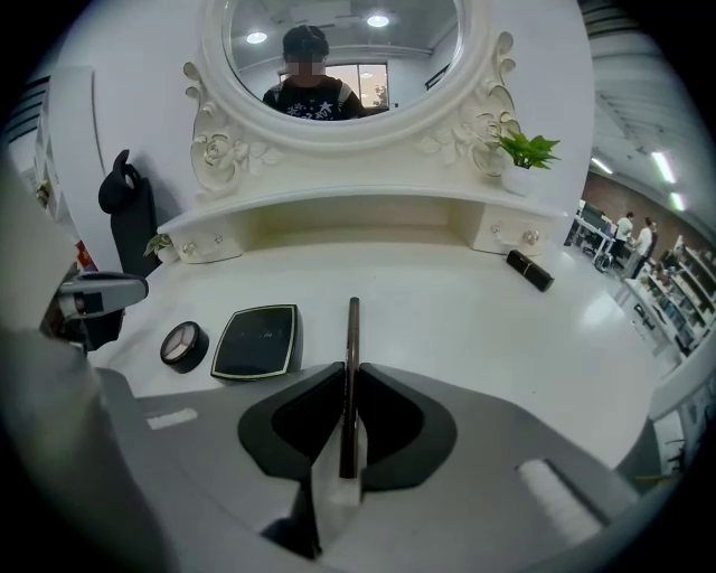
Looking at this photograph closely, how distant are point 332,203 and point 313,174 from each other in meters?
0.06

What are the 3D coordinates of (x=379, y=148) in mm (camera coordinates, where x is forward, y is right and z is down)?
(234, 40, -220)

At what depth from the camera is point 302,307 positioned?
16.3 cm

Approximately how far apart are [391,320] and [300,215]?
0.28 m

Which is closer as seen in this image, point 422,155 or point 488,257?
point 488,257

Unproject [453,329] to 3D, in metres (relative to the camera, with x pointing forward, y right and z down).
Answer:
(0.131, 0.085, 0.041)

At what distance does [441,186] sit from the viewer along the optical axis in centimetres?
18.1

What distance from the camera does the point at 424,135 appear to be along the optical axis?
215mm

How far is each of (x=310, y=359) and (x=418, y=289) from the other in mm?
125

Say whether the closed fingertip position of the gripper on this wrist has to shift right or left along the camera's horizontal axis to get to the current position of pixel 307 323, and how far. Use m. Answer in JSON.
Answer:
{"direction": "left", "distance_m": 0.036}

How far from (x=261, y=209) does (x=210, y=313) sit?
23.3cm

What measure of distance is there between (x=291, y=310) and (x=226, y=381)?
73mm

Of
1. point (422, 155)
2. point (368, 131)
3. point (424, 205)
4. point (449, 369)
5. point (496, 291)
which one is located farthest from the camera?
point (424, 205)

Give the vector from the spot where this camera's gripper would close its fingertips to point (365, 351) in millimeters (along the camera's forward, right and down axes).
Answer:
(17, 15, 0)

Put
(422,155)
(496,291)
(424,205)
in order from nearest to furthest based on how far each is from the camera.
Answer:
(496,291), (422,155), (424,205)

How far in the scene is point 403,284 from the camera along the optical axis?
0.588ft

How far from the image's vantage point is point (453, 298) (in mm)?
158

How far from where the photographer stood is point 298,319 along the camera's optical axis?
12.8 cm

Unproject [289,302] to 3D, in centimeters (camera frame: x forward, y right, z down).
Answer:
(16.8, -6.9, 2.1)

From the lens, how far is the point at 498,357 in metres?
0.10

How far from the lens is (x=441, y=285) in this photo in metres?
0.17

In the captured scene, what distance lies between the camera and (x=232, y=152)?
22.8 cm

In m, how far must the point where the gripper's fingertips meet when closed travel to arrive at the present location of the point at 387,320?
0.06

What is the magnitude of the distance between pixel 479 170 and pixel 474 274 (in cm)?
21.3

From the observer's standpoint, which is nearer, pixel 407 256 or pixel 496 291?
pixel 496 291
